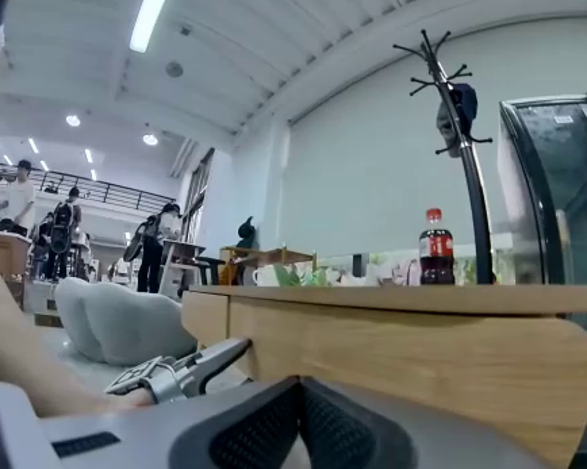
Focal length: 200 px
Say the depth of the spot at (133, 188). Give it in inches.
Somewhere near 261.8 in.
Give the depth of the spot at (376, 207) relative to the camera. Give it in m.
1.385 m.
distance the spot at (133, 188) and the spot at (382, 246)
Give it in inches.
The distance is about 340.9 in.
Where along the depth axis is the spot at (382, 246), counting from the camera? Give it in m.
1.275 m from the camera.
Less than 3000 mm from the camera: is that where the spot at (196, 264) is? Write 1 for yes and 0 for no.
1
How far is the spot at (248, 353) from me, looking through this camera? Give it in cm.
The depth is 24.3 cm.
